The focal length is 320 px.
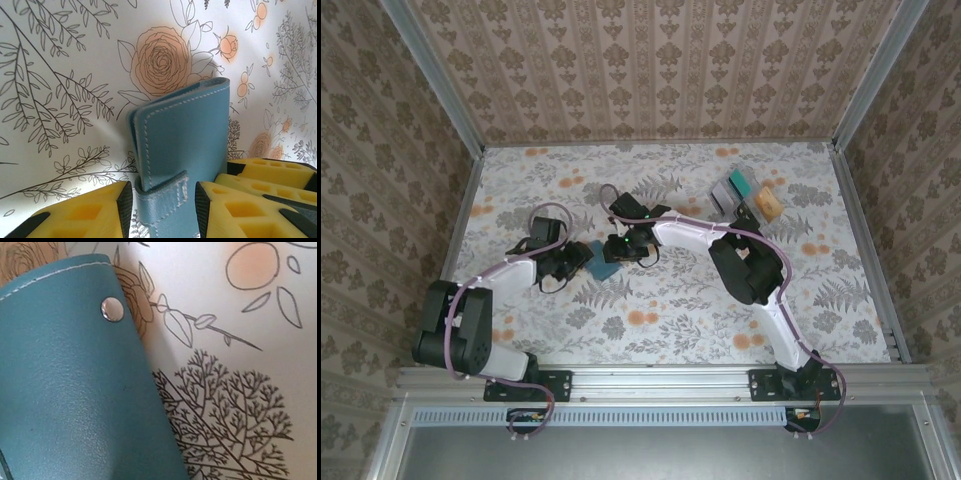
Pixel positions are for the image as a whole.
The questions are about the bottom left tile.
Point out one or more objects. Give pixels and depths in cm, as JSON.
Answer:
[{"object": "slate-blue soft bifold wallet", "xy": [59, 396], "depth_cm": 8.7}]

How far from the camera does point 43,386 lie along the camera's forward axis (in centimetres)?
8.8

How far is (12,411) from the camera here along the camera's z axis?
9.3 centimetres

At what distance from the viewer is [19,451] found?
3.76 inches

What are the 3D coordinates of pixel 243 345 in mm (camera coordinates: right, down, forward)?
(22, -4, 82)

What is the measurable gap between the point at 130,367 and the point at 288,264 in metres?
0.046

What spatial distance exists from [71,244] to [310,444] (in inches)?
3.55

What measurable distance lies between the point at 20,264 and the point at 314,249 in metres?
0.095

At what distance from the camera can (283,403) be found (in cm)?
7.9

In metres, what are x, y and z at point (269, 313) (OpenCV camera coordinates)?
(0.027, -0.011, 0.078)

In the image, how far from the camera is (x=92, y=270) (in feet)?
0.279

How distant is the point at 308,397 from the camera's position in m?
0.076

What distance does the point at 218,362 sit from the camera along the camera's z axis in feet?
0.281

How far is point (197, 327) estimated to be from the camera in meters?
0.087

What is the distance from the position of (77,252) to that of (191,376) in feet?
0.175
